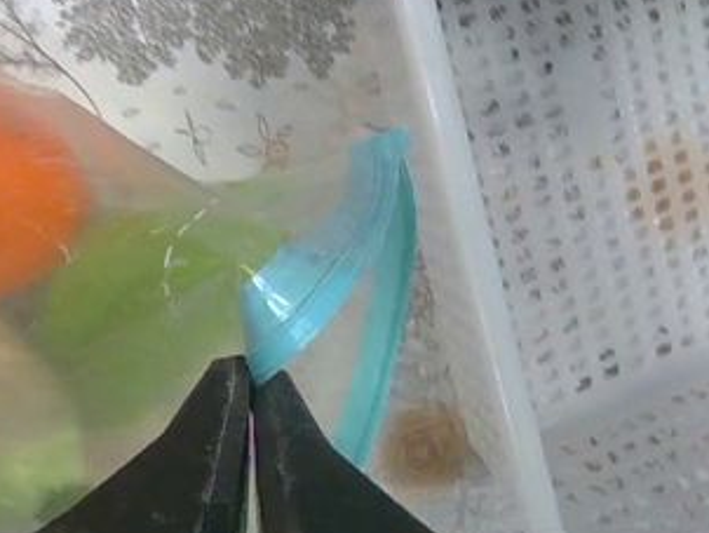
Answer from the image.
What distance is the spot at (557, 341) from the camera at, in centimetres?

42.7 centimetres

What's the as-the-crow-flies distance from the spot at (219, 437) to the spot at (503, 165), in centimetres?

31.8 centimetres

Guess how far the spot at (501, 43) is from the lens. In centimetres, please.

40.5 centimetres

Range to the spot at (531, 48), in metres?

0.413 metres

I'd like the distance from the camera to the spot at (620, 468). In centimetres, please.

39.7 centimetres

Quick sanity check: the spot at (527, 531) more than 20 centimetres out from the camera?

yep

